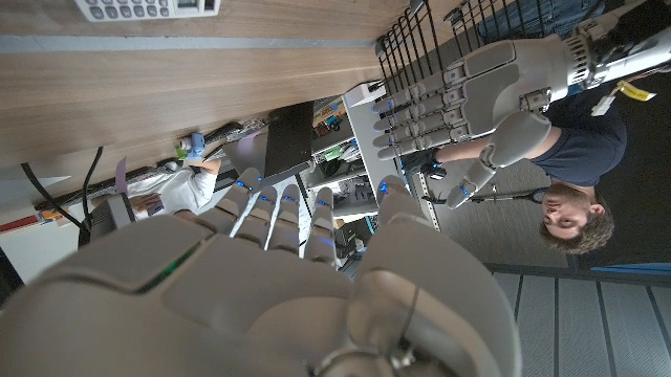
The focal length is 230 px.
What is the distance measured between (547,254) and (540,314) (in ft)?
1.379

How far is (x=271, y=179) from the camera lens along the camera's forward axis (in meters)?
0.959

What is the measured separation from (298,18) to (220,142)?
70.9cm

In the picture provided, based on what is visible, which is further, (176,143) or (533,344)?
(533,344)

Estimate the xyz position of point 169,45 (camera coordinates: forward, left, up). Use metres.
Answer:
(0.214, 0.148, 0.126)

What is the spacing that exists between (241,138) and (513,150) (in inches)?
35.61

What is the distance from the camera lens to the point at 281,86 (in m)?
0.452

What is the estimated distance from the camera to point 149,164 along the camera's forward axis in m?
0.797

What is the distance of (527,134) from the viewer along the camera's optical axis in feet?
0.771

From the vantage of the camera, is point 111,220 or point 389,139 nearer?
point 389,139

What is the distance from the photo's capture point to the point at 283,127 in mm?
846

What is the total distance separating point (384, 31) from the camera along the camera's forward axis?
0.399 meters

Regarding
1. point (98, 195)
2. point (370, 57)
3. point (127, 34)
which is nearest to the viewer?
point (127, 34)

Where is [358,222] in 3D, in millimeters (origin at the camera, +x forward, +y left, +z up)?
(2406, -281, -271)

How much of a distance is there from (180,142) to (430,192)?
195.9 cm

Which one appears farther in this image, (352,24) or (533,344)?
(533,344)

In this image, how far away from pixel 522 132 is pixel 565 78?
0.057 m

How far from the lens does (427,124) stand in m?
0.296

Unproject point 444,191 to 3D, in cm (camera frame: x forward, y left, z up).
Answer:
(201.2, -97.9, 2.5)

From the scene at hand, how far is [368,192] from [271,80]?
5.607 feet

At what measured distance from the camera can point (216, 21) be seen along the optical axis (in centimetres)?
21.0

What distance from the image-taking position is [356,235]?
2531 millimetres

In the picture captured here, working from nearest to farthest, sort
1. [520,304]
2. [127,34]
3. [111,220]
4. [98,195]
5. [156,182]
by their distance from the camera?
[127,34] < [111,220] < [98,195] < [156,182] < [520,304]
